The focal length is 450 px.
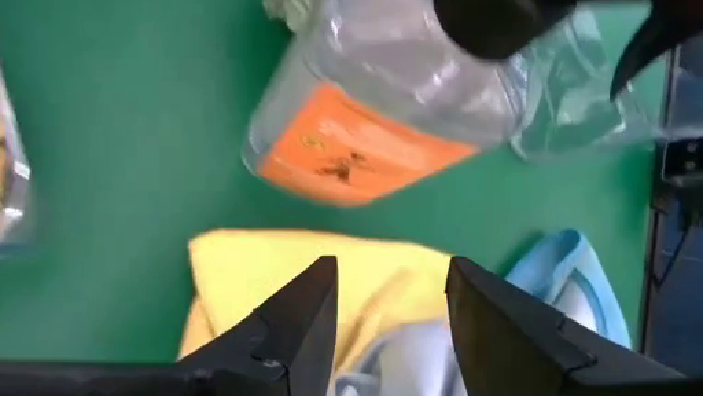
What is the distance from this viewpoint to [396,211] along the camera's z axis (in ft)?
0.99

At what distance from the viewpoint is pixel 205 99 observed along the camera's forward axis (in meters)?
0.26

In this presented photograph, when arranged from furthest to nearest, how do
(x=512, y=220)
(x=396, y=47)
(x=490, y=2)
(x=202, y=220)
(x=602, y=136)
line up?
(x=602, y=136) → (x=512, y=220) → (x=202, y=220) → (x=396, y=47) → (x=490, y=2)

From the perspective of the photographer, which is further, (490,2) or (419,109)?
(419,109)

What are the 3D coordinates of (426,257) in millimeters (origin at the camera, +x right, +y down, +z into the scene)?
(47, 38, 283)

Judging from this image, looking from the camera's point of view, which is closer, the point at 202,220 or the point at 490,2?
the point at 490,2

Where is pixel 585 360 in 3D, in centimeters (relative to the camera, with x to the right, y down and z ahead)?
(3.2, 2.2, 6.1)

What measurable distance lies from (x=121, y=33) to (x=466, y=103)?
0.21 metres

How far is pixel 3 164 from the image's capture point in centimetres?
19.7

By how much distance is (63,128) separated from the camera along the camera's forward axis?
22.9 centimetres

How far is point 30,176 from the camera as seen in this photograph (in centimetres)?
21.9

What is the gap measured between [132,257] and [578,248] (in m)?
0.29

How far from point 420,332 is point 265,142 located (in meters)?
0.13

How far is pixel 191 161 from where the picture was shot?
9.95 inches

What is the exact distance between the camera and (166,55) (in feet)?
0.85

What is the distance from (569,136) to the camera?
1.258 feet

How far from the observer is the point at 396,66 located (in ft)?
0.46

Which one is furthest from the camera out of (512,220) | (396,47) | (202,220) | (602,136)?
(602,136)

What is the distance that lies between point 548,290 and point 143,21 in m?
0.31

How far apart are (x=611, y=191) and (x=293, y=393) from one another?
0.41m

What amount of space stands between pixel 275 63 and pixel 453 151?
0.16m

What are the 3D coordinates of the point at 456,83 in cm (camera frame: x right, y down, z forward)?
(3.2, -3.5, 13.8)

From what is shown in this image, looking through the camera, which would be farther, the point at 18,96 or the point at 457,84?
the point at 18,96
